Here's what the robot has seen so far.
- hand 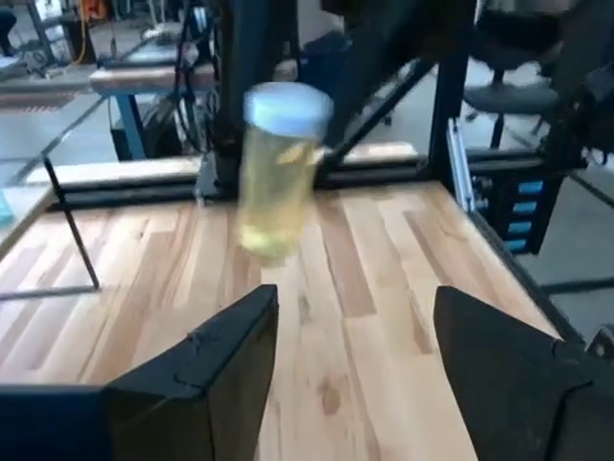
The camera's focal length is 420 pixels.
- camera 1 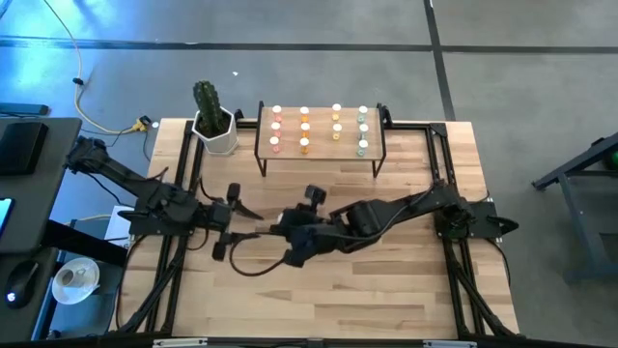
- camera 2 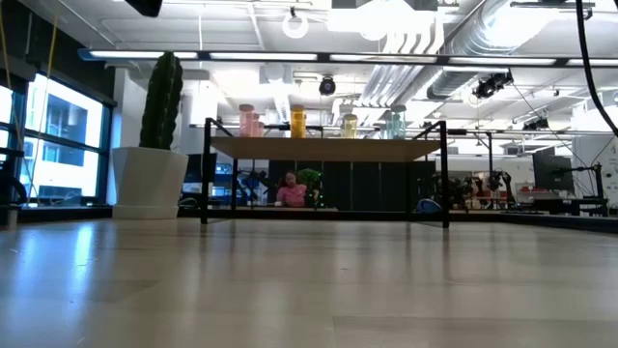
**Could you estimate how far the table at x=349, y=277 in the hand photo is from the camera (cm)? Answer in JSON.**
{"result_cm": 51.9}

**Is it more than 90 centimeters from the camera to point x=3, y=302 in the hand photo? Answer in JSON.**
{"result": false}

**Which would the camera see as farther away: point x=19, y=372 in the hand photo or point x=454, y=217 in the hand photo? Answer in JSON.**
{"result": "point x=454, y=217 in the hand photo"}

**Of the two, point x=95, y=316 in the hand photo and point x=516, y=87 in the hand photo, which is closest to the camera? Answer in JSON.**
{"result": "point x=95, y=316 in the hand photo"}

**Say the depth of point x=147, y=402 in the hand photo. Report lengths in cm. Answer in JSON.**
{"result_cm": 4.1}

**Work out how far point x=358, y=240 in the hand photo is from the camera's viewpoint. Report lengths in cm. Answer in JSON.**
{"result_cm": 58.3}

